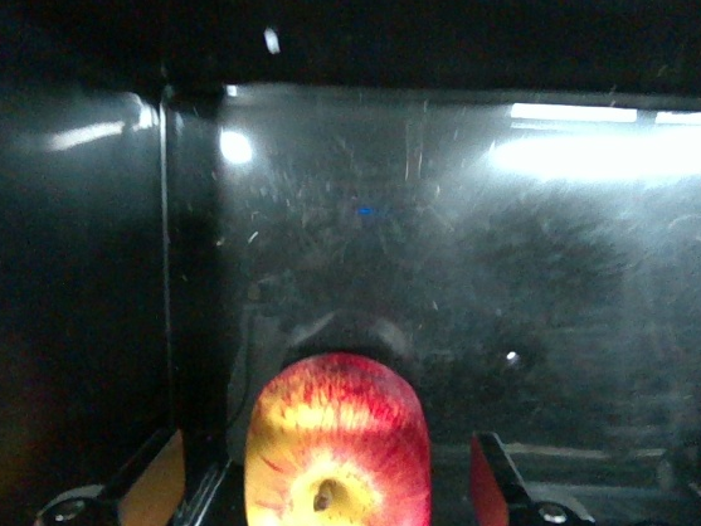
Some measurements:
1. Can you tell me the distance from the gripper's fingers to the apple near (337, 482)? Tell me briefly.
The apple near (337, 482) lies roughly 16 mm from the fingertips.
